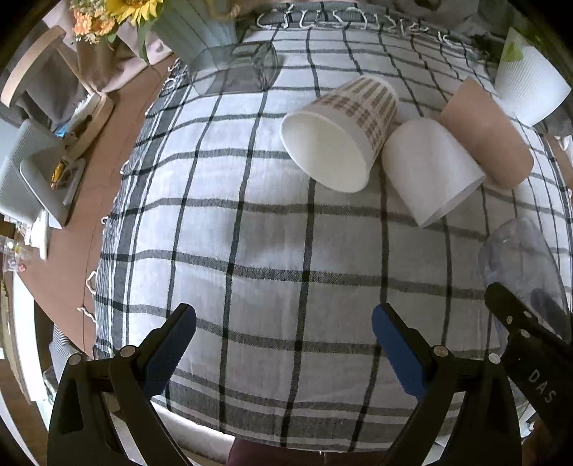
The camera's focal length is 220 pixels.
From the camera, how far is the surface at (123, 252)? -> 196 mm.
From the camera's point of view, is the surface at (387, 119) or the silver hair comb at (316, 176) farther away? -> I can't tell, because I don't see any silver hair comb.
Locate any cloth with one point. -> (250, 233)
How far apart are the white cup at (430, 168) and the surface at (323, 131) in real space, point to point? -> 71 mm.
